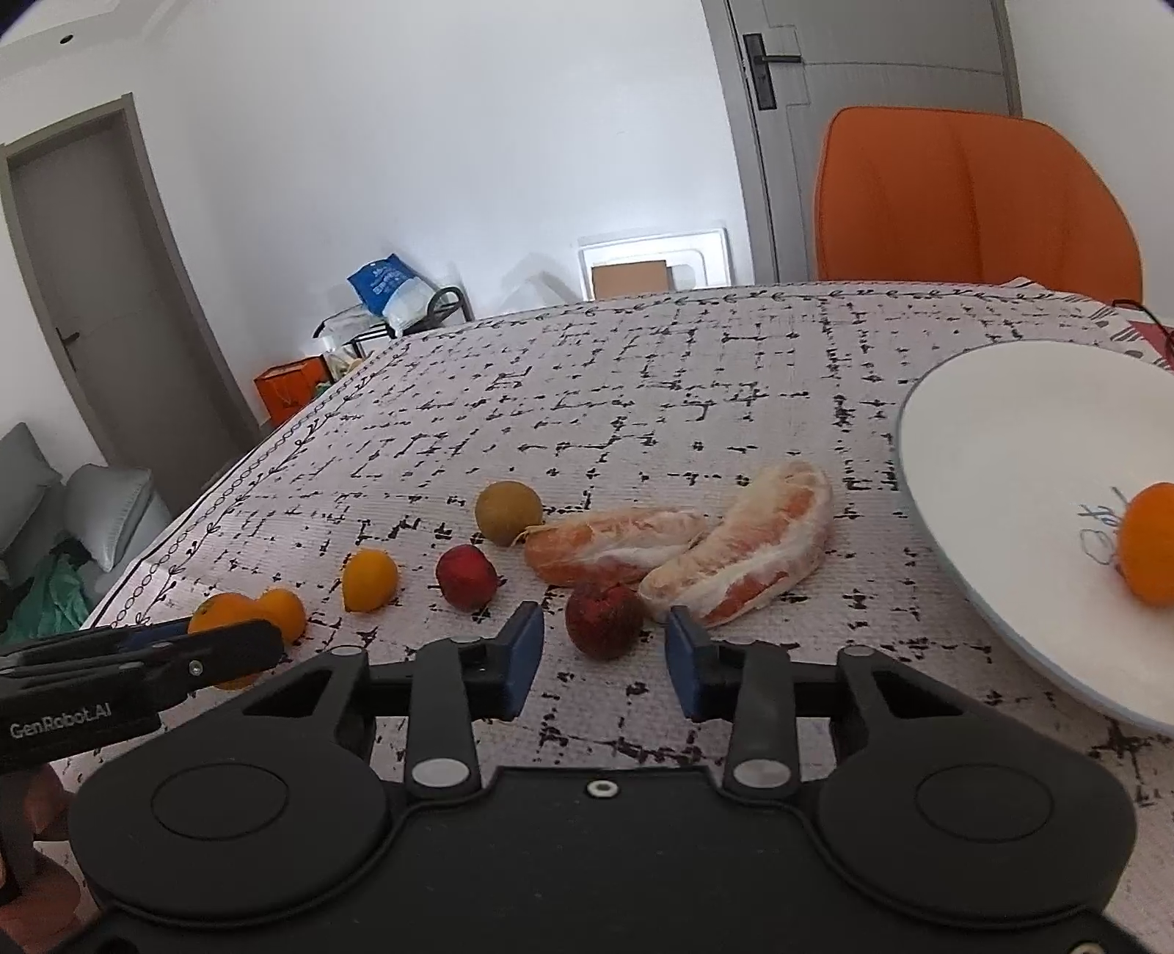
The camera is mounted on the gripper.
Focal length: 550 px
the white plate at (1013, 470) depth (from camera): 6.8 in.
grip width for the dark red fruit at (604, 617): 1.0 in.
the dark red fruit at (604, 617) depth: 6.5 in.
